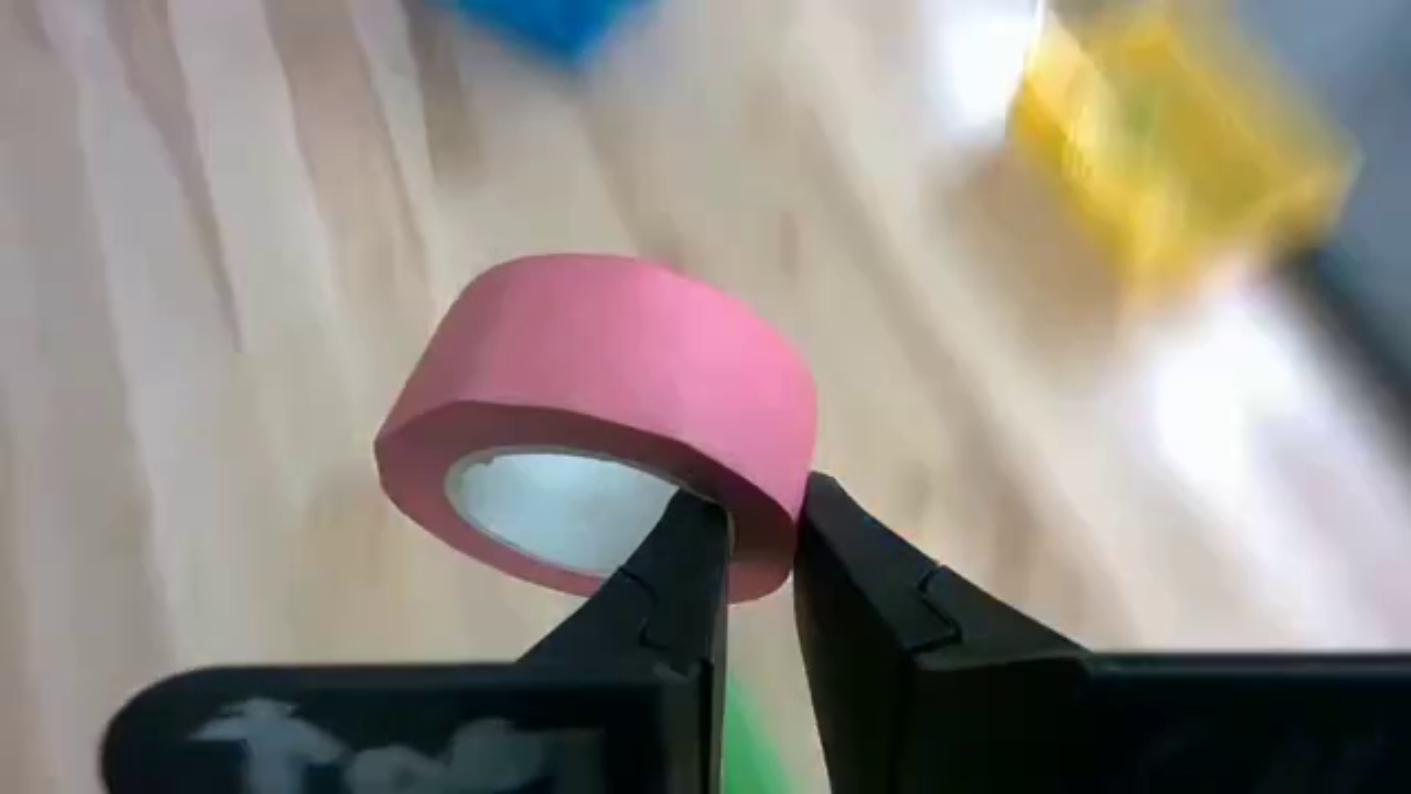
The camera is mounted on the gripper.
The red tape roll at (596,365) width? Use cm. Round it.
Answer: 6cm
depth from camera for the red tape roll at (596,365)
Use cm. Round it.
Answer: 9cm
